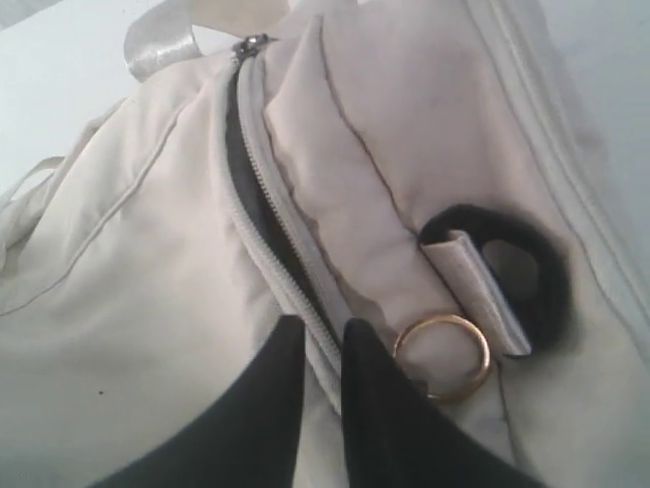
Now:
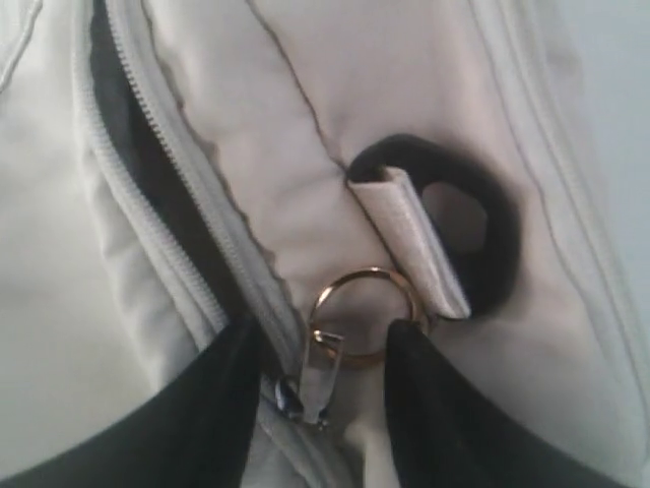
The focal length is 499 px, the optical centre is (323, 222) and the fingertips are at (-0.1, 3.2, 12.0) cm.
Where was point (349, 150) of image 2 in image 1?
[420, 219]
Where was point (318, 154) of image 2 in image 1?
[395, 224]
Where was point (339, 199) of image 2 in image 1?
[413, 259]
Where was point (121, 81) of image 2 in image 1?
[250, 176]
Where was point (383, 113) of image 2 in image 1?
[445, 189]
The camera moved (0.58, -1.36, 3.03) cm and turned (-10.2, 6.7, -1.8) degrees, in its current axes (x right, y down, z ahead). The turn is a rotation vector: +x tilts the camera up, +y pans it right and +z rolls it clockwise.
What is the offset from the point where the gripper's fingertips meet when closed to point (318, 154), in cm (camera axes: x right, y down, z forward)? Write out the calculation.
Same point in image 1: (395, 224)
Lens distortion: small
Without the rotation = (395, 224) rotated by (10.2, -6.7, 1.8) degrees = (338, 136)
Shift in x = 338 − 318 = 20 px
Pixels from centre = 338 − 323 = 15 px
Depth = (focal length × move right − pixels from centre × move ahead) / shift = (499 × 0.58 − 15 × 3.03) / 20 = (289.42 − 45.45) / 20 = 243.97 / 20 = 12.2 cm
Right of the camera = (x − centre x) × depth / focal length = (318 − 323) × 12.2 / 499 = -0.1 cm
Down from the camera = (y − centre y) × depth / focal length = (154 − 222) × 12.2 / 499 = -1.7 cm
From the fingertips = (right, down, depth) − fingertips = (-0.1, -1.7, 12.2) − (-0.1, 3.2, 12.0) = (0.0, -4.9, 0.2) cm
If I closed now, would that point be between the fingertips? no
